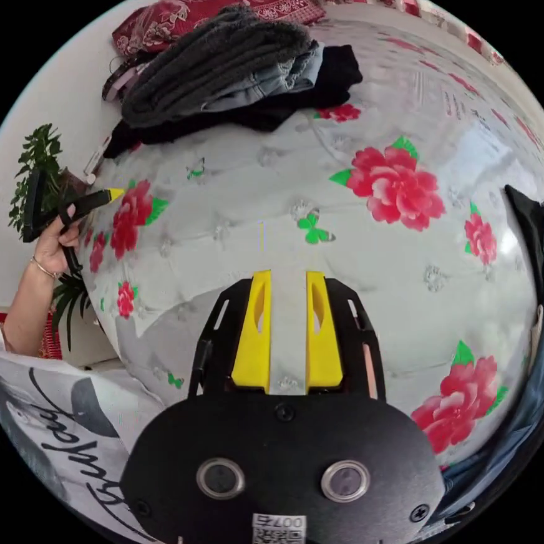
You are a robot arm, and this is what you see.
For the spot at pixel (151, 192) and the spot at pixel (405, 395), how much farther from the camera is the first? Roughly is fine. 8 inches
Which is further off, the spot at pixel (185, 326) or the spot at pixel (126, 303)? the spot at pixel (126, 303)
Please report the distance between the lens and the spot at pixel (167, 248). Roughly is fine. 12 inches
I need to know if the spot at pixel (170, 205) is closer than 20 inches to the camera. yep
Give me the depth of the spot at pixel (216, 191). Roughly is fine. 12 inches
